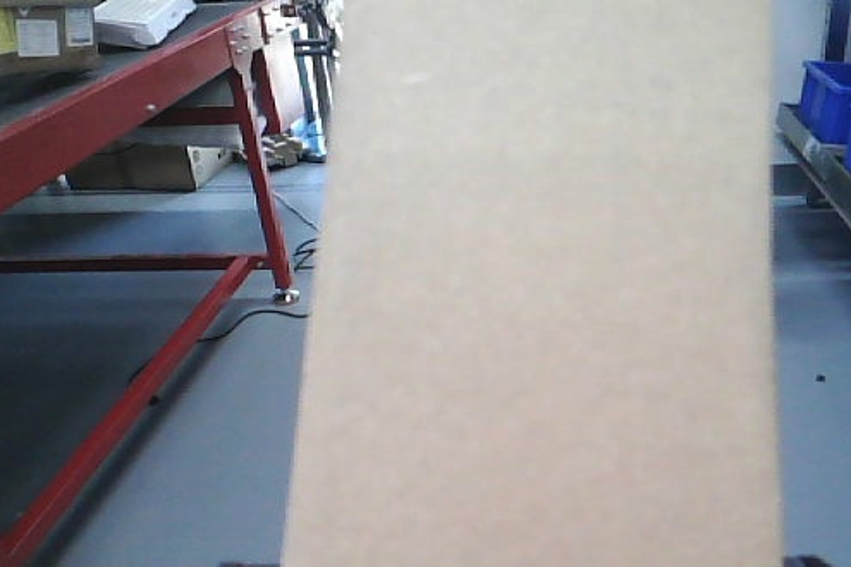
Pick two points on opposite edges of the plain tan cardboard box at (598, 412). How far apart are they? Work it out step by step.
Actual size ≈ 4.4 cm
Opposite edges: (299, 412), (774, 412)
Size in pixels = 774 - 299 = 475 px
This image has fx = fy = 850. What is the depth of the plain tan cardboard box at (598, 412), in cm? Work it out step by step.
Depth = focal length · actual size / size in pixels = 850 · 4.4 / 475 = 7.9 cm
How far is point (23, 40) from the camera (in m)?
1.426
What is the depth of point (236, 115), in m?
2.296
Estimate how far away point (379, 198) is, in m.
0.083
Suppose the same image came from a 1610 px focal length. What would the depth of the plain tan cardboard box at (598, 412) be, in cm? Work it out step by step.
Depth = focal length · actual size / size in pixels = 1610 · 4.4 / 475 = 14.9 cm
